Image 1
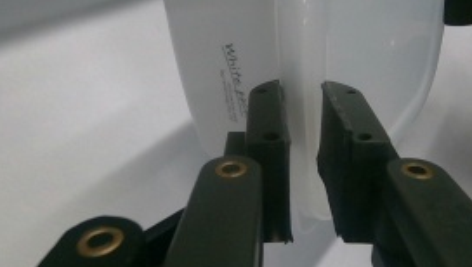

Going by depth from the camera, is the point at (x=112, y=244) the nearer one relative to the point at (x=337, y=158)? Yep
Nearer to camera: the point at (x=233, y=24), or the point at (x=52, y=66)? point at (x=233, y=24)
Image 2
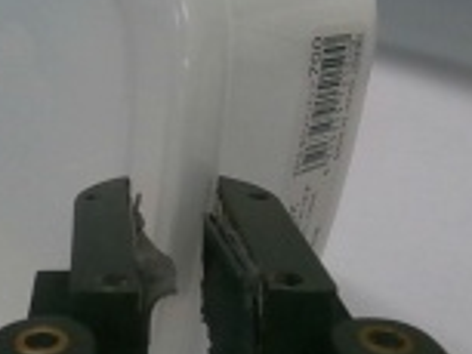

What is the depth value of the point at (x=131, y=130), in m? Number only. 0.116
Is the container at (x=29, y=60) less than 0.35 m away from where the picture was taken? Yep
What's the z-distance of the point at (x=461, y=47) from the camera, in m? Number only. 0.260
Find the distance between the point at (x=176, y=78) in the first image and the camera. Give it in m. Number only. 0.221
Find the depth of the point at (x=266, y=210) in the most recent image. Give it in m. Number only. 0.097
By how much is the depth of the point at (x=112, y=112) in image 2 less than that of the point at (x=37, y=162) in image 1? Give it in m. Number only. 0.050
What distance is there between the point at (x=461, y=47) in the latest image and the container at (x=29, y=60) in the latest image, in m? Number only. 0.172
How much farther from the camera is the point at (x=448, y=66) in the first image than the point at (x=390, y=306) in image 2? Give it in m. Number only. 0.139
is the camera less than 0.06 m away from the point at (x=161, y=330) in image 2 Nope
